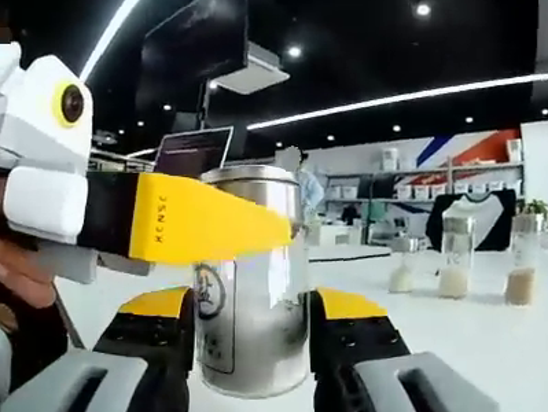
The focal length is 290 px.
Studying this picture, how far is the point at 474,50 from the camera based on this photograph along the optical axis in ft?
8.463

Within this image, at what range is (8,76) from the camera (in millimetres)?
90

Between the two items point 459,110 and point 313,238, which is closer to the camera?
point 313,238

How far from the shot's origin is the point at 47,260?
0.099 m

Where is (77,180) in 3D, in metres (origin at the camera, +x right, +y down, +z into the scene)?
(-0.061, -0.006, 0.076)

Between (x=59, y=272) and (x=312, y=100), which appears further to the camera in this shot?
(x=312, y=100)

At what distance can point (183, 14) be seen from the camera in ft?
2.749

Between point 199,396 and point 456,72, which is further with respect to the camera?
point 456,72

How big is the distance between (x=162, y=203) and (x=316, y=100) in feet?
16.418

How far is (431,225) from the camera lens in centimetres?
121.0

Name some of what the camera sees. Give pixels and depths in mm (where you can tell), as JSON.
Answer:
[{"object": "white table", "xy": [532, 368]}, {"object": "upright seasoning bottle", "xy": [253, 283], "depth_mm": 98}]

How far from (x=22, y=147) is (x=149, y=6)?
352.6cm

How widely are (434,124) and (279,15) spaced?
3.765 m

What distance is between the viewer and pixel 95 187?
0.263ft

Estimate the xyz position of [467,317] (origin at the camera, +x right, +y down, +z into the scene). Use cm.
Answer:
(22.8, 14.2, 27.1)

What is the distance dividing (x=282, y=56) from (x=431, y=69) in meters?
2.108

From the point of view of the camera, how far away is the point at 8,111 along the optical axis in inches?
3.32

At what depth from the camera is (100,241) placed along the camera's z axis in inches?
3.01
